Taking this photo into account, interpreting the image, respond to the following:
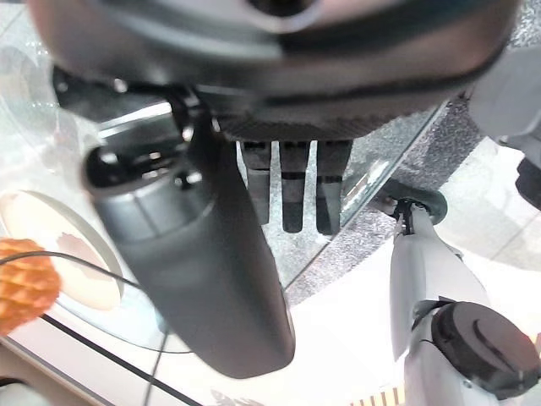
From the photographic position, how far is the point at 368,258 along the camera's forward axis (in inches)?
26.34

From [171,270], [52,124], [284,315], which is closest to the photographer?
[171,270]

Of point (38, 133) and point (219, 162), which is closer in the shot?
point (219, 162)

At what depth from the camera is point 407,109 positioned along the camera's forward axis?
2.04 inches

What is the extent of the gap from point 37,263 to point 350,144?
1.028 feet

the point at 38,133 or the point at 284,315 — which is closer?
the point at 284,315

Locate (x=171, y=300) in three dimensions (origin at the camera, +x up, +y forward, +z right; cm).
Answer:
(-2.2, 6.2, -2.4)

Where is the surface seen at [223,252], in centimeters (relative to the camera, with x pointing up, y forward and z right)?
(-0.9, 5.7, -1.0)

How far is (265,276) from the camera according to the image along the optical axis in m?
0.07

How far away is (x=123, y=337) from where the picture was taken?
442 millimetres

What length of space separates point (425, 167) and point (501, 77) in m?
0.36

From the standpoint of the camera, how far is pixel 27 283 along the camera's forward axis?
24.4cm

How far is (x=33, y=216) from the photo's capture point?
0.29 meters

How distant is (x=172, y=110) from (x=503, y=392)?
27.4 centimetres

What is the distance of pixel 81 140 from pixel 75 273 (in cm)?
19.3

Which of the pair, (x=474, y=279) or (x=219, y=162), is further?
(x=474, y=279)

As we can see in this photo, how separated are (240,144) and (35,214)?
30.2 centimetres

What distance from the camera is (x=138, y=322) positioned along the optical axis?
0.41 metres

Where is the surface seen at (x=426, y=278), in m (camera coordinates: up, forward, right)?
(-0.074, 0.278, 0.170)

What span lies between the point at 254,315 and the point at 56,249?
36.1cm

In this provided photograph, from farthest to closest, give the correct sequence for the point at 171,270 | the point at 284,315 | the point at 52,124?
the point at 52,124
the point at 284,315
the point at 171,270

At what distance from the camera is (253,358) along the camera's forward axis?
3.23 inches

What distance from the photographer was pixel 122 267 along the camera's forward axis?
296 millimetres
